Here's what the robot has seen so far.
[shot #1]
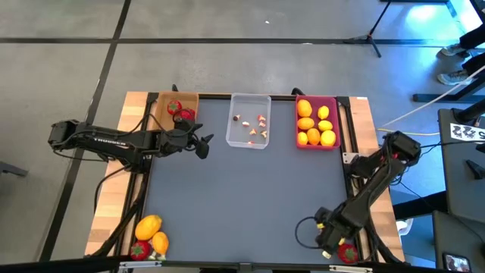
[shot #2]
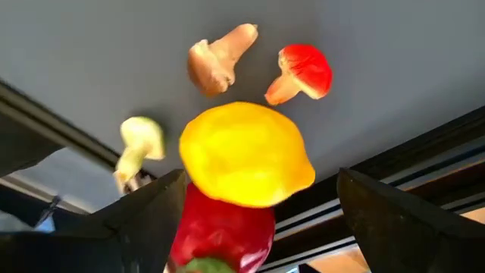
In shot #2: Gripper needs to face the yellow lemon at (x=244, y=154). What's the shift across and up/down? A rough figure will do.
Left 0.01 metres and up 0.01 metres.
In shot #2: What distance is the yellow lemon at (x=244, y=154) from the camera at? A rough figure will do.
0.11 metres.
